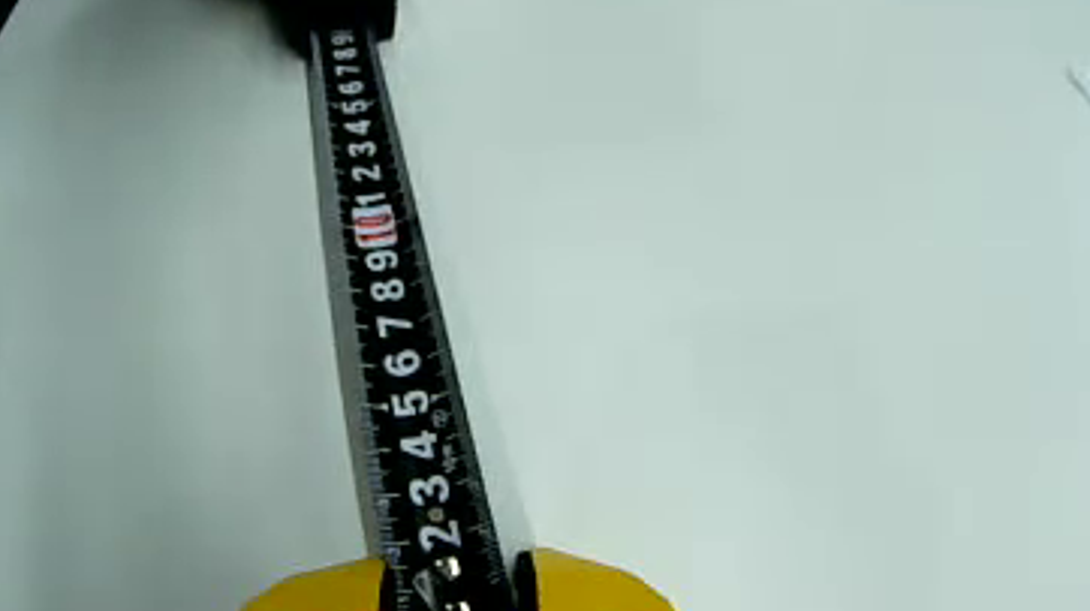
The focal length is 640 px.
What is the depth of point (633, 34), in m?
0.227
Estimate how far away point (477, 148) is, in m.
0.196
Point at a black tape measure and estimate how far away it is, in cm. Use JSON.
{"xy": [423, 477], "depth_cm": 12.7}
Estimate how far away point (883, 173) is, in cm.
18.5
